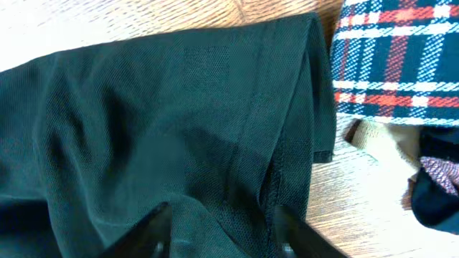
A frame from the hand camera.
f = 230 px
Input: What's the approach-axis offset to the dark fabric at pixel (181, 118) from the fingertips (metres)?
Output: 0.048 metres.
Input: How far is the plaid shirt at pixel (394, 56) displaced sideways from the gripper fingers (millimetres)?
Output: 72 millimetres to the right.
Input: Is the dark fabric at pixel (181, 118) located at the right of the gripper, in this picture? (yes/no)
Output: No.
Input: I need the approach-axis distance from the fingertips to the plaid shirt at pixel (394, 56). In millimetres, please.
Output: 31 millimetres.
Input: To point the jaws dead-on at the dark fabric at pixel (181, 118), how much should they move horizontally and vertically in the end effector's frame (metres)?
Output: 0.026 metres to the left, 0.022 metres up.
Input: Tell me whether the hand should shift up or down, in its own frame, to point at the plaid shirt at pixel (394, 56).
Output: Up.
